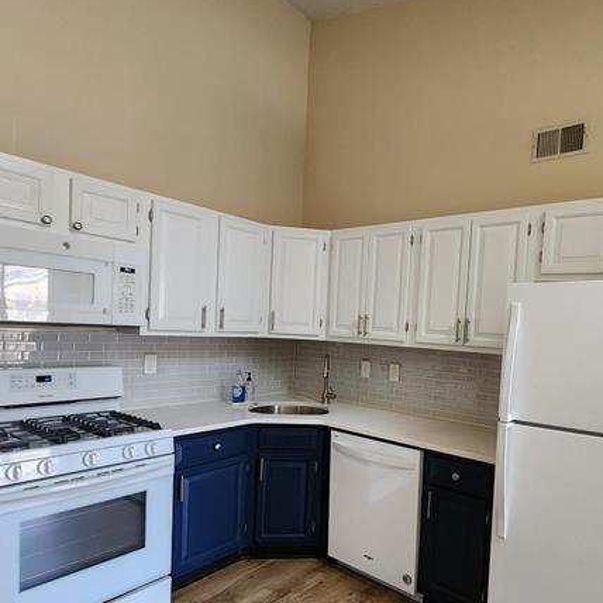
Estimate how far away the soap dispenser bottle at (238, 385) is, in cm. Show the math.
Endpoints: (238, 371), (238, 403)
Physical span: about 22.3 cm
Span in pixels = 403 - 371 = 32 px
Focal length: about 480 px
Depth = focal length * physical span / span in pixels = 480 * 22.3 / 32 = 334.5 cm
